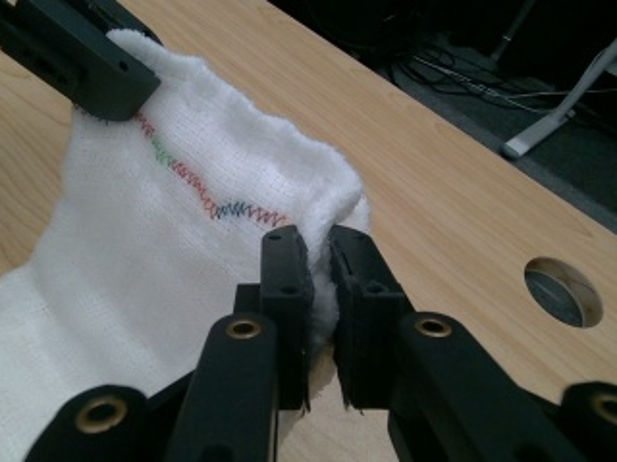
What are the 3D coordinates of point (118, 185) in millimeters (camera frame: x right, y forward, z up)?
(-58, 124, 14)

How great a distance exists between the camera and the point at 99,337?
0.509ft

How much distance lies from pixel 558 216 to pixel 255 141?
0.283 meters

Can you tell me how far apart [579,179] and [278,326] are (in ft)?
5.901

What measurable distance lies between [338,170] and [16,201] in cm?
20.1

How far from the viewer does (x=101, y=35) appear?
0.117 m

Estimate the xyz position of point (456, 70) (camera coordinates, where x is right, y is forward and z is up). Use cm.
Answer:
(63.2, 185.0, 69.5)

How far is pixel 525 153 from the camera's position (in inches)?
62.01

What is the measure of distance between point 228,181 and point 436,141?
270 millimetres

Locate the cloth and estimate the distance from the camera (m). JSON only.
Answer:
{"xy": [160, 251], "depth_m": 0.121}

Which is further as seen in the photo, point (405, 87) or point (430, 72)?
point (430, 72)

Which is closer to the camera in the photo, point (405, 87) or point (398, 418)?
point (398, 418)

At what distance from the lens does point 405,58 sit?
1763 millimetres

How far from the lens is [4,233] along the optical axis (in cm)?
20.1

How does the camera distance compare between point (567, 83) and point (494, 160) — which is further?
point (567, 83)

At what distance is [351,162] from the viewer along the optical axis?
0.977 feet

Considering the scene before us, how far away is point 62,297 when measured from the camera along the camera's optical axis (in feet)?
0.545

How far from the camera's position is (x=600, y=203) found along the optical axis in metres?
1.511
